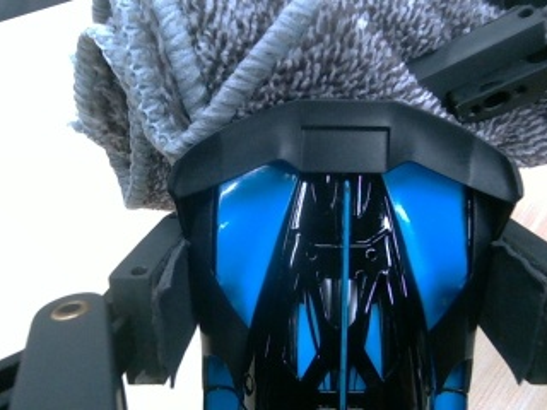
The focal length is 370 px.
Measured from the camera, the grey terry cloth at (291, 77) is 8.4 cm away.
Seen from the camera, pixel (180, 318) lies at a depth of 7.4 cm.
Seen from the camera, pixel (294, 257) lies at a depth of 7.3 cm.
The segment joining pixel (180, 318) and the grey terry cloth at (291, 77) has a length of 5.7 cm.
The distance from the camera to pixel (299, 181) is 7.2 cm.
